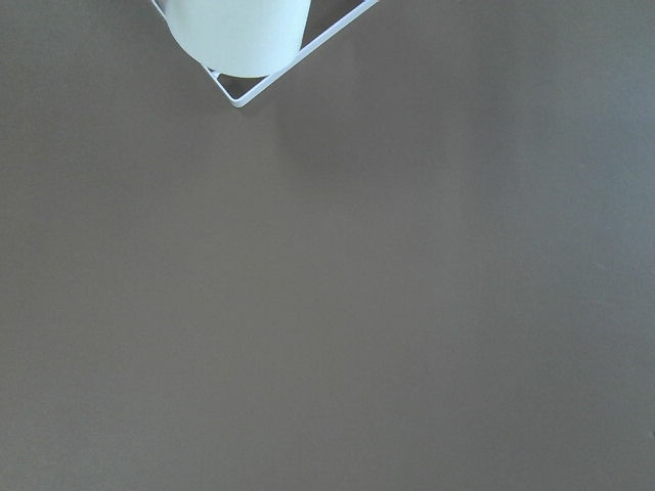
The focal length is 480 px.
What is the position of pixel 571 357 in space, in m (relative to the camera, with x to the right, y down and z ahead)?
(0.187, 0.084, 0.366)

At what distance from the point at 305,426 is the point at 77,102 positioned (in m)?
0.29

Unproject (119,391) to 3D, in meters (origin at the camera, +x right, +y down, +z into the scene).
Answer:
(-0.154, 0.105, 0.351)

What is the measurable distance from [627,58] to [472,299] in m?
0.23

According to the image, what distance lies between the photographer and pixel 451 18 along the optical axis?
36.7 centimetres

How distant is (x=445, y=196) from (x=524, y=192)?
0.06m

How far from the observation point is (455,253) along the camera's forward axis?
1.192ft

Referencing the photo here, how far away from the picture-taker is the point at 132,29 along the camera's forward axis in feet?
1.17

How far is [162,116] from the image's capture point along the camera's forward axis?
356 mm

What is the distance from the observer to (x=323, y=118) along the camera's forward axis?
361 mm

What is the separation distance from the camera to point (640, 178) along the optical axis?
371 mm

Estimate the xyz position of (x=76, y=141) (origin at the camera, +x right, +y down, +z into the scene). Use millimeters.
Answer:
(-187, -79, 353)

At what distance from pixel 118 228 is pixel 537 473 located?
1.203ft

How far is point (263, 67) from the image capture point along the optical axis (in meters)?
0.26

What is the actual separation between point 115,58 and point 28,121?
79 mm

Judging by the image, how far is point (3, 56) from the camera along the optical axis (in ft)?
1.16

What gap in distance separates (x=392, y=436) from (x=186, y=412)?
0.506ft

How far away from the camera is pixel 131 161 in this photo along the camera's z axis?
355 millimetres
